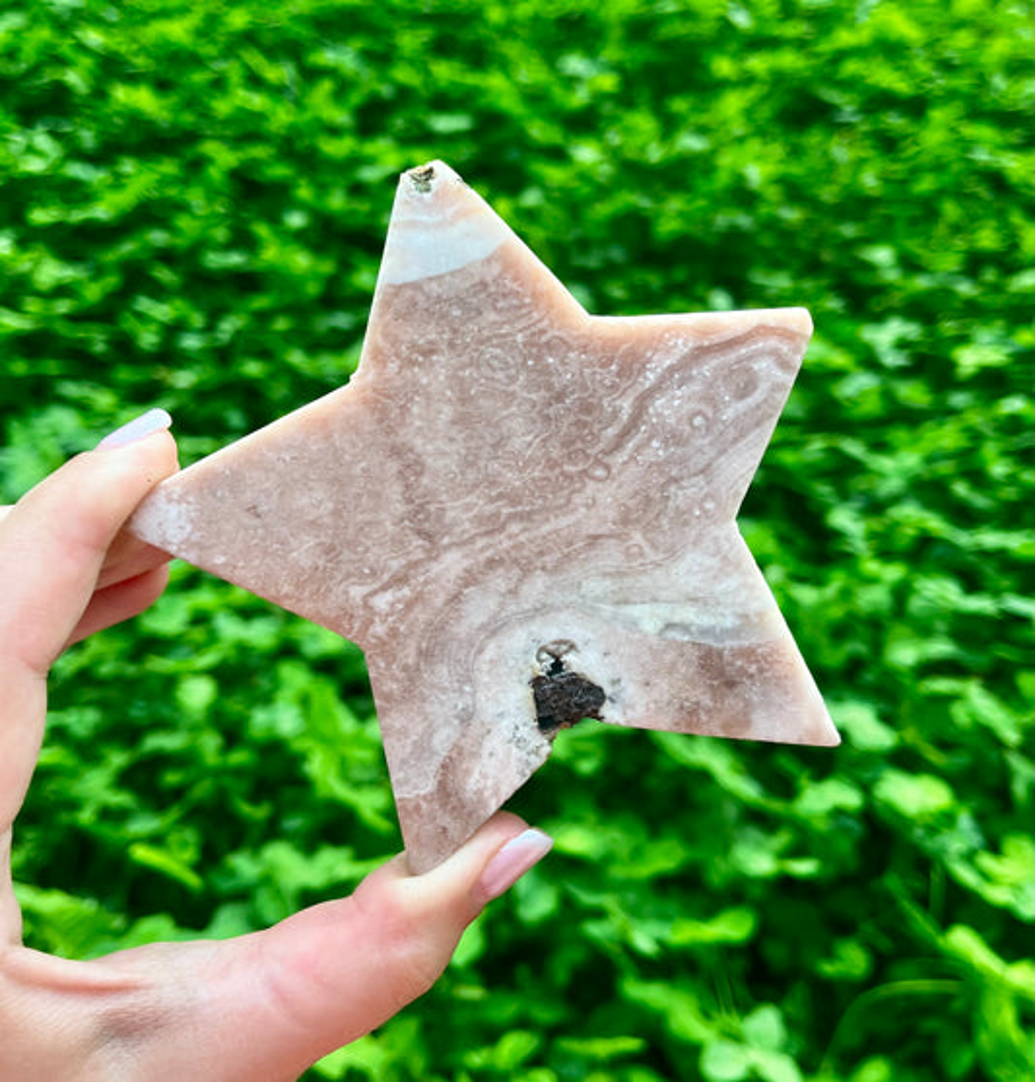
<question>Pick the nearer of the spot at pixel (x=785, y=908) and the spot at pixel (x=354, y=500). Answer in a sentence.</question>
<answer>The nearer one is the spot at pixel (x=354, y=500).</answer>
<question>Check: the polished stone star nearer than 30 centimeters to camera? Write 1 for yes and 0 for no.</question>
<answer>1</answer>
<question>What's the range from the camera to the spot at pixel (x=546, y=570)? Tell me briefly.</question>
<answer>Somewhere near 23.5 centimeters.</answer>
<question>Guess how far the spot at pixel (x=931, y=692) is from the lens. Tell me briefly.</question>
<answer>Estimated at 31.5 centimeters.</answer>
